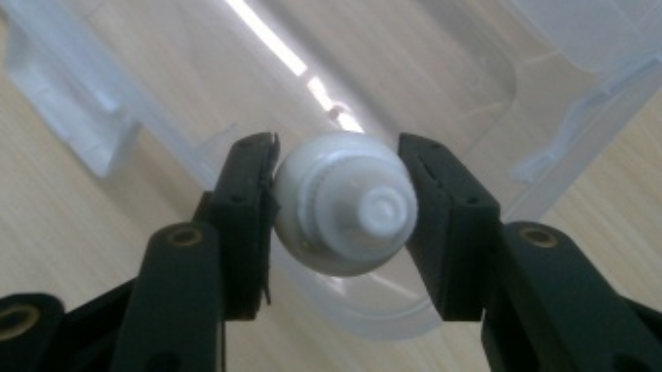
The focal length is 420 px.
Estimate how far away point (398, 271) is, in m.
0.244
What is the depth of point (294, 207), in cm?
8.2
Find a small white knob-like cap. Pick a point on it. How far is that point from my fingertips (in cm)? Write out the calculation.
Where the fingertips would meet: pixel (328, 170), depth ~ 11.2 cm
Small white knob-like cap: pixel (347, 201), depth ~ 7.4 cm
Forward = object depth - fingertip depth = 7.4 - 11.2 = -3.8 cm
Right of the fingertips ~ 0.0 cm
Down from the fingertips ~ 0.3 cm
Straight-line distance = sqrt(forward**2 + right**2 + down**2) = sqrt((-3.8)**2 + 0.0**2 + 0.3**2) = 3.8 cm
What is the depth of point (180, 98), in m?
0.244
